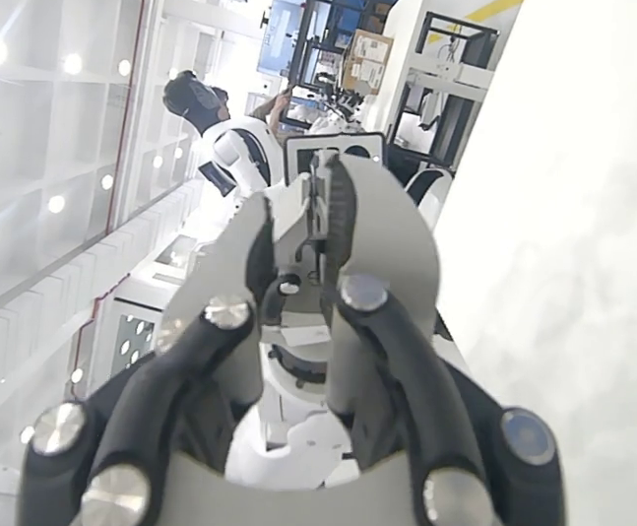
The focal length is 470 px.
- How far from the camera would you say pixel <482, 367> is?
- About 1.3 ft
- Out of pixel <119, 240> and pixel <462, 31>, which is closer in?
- Pixel <462, 31>
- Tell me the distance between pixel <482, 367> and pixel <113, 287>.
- About 22.8 ft
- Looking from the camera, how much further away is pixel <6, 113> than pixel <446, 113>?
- About 8.4 ft
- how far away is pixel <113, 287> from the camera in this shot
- About 21.6 ft
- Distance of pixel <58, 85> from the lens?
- About 16.9 ft
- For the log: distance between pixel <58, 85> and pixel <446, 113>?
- About 16.8 ft
